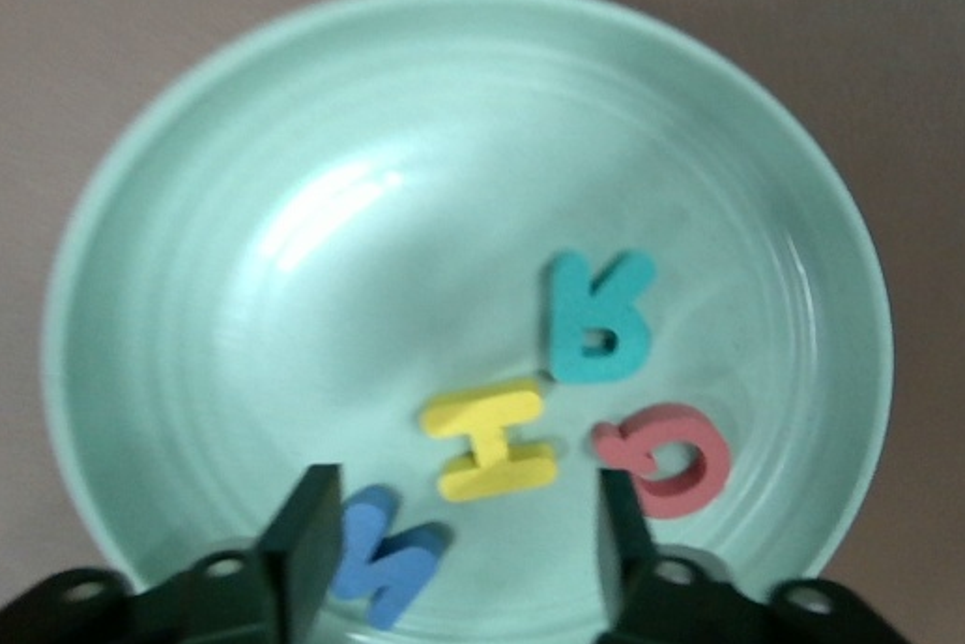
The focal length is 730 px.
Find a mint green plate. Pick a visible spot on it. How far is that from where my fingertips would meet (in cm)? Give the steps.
Where the fingertips would meet: pixel (469, 525), depth ≈ 16.4 cm
Mint green plate: pixel (307, 251), depth ≈ 18.3 cm
Forward = object depth − fingertip depth = 18.3 − 16.4 = 1.9 cm
Right of the fingertips ≈ -4.2 cm
Down from the fingertips ≈ -6.2 cm
Total distance = √(forward² + right² + down²) = √(1.9² + (-4.2)² + (-6.2)²) = 7.7 cm
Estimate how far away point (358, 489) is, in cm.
20.4
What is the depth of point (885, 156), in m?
0.18
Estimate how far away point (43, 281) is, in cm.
18.8
